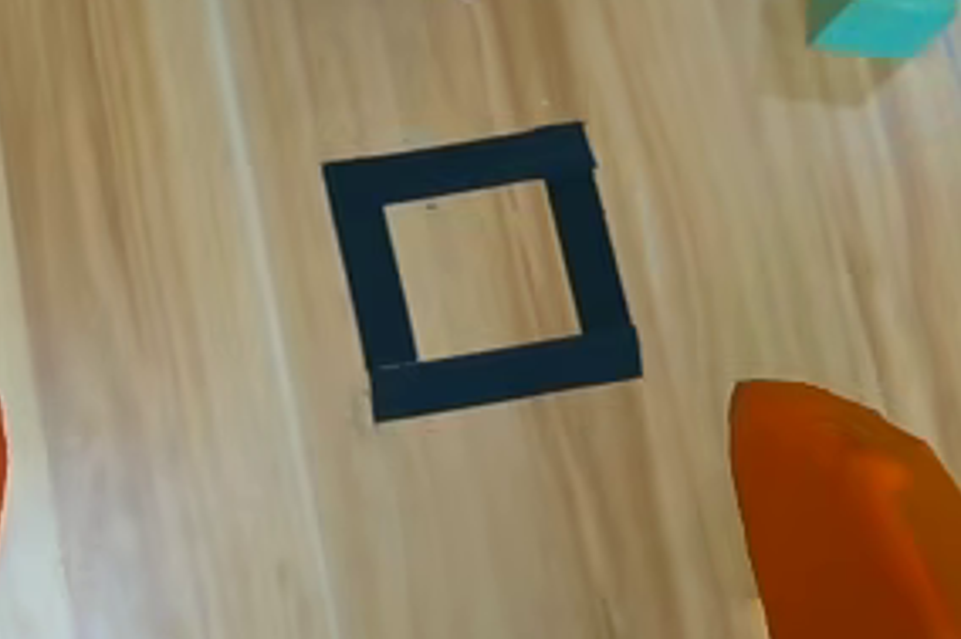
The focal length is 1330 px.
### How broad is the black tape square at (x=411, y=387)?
Around 10 centimeters

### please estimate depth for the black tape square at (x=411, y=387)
Around 49 centimeters

